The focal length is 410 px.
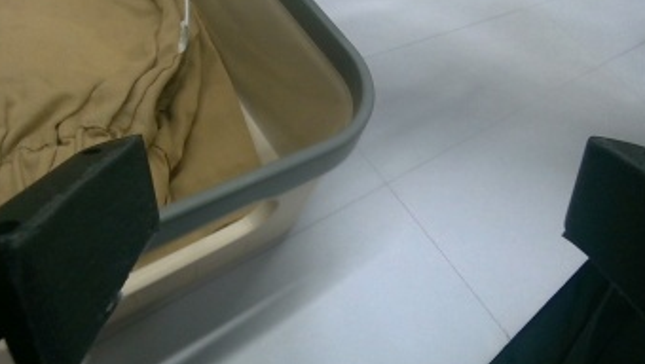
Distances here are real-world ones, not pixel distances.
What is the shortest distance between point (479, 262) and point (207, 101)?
6.92 inches

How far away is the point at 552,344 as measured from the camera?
0.246 m

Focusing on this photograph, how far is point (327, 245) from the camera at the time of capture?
21.3cm

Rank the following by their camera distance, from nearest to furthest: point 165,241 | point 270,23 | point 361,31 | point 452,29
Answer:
point 165,241 < point 270,23 < point 361,31 < point 452,29

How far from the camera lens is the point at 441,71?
1.043ft

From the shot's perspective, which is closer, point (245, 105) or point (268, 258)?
point (268, 258)

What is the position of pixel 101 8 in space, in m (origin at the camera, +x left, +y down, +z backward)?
(0.124, -0.097, -0.235)

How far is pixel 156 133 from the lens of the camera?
0.181 meters

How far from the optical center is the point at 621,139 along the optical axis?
33.6 cm

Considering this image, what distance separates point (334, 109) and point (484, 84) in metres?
0.202

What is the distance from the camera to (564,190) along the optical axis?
11.15 inches

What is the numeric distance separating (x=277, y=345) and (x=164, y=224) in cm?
9.5

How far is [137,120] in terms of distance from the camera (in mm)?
172

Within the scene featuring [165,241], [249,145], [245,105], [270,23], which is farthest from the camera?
[245,105]

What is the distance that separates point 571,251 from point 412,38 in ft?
0.644

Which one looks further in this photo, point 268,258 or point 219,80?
point 219,80

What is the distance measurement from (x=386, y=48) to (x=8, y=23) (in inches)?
9.09

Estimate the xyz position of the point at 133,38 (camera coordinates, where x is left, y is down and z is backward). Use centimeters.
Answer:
(10.3, -7.8, -22.8)

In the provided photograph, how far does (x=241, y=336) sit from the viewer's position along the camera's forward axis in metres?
0.178

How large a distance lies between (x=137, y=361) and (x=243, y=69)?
150mm

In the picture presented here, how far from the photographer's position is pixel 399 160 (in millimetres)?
257

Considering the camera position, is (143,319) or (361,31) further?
(361,31)

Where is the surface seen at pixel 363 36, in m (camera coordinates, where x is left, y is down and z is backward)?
(-0.031, -0.110, -0.314)
